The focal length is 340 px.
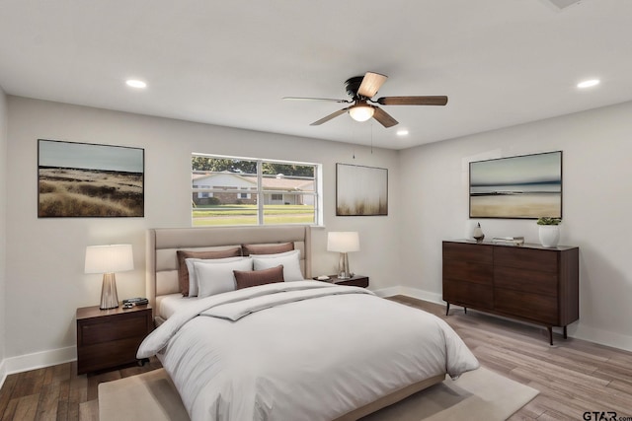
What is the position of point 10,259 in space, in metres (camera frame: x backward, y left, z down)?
(-3.19, 2.84, 0.46)

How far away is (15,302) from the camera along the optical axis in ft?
10.5

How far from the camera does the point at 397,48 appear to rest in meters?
2.37

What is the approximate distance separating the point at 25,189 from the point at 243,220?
2285 mm

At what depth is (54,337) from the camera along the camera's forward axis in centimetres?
338

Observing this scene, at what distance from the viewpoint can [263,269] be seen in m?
3.73

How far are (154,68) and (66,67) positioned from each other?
2.16 ft

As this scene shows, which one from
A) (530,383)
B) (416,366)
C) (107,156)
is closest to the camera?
(416,366)

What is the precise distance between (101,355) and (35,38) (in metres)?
2.62

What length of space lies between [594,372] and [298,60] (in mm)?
3768

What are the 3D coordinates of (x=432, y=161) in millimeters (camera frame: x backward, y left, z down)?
(-5648, -1912, -814)

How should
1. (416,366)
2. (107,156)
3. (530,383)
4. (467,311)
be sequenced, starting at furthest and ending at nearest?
1. (467,311)
2. (107,156)
3. (530,383)
4. (416,366)

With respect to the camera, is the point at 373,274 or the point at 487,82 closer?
the point at 487,82

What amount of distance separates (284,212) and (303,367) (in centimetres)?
318

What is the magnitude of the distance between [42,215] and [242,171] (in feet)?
7.21

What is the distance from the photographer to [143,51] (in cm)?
238

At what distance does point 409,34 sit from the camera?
85.8 inches

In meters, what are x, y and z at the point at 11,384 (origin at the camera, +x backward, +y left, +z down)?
(-2.96, 2.63, 1.50)

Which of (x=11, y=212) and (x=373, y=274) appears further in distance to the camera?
(x=373, y=274)

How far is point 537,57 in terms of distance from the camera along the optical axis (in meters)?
2.53

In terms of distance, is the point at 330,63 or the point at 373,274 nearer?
the point at 330,63

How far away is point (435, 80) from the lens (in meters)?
2.95

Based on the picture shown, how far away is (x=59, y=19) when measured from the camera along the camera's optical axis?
1.98 metres
